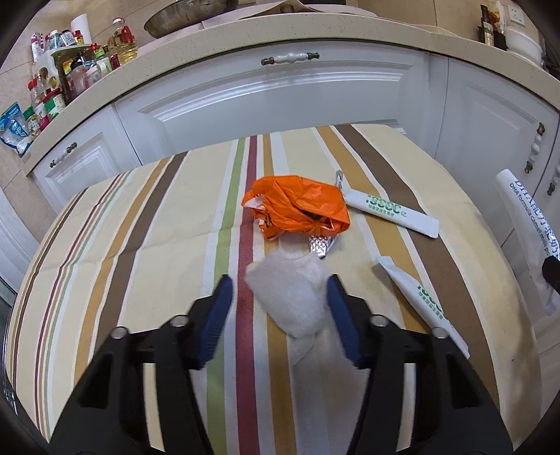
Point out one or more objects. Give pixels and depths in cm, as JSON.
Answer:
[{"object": "striped tablecloth", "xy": [157, 224], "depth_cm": 21.6}, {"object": "orange plastic bag", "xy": [298, 206], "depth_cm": 13.5}, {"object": "crumpled white tissue", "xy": [290, 298], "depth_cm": 11.6}, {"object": "foil wrapper", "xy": [320, 245], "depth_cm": 15.4}]

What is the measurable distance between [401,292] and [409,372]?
0.055m

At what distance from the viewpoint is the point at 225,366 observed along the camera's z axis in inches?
4.35

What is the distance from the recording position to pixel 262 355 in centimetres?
11.4

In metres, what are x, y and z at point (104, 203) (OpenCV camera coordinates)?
(-0.312, -0.041, 0.287)

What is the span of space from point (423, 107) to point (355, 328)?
0.675 meters

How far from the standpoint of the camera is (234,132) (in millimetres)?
438

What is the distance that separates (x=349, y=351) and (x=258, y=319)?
71 millimetres

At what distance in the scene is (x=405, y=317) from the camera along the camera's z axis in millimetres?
113

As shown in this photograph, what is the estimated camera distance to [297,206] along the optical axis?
5.30 inches

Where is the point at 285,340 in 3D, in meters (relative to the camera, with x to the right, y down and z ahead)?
(0.003, 0.069, 0.118)

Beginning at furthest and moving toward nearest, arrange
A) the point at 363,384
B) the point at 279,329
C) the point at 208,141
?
the point at 208,141 → the point at 279,329 → the point at 363,384

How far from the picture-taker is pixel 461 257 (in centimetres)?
12.9

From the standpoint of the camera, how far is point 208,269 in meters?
0.164

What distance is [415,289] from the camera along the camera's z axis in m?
0.108

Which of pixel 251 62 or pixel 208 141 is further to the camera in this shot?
pixel 208 141

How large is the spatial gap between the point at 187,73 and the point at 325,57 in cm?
28.6

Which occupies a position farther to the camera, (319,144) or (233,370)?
(319,144)
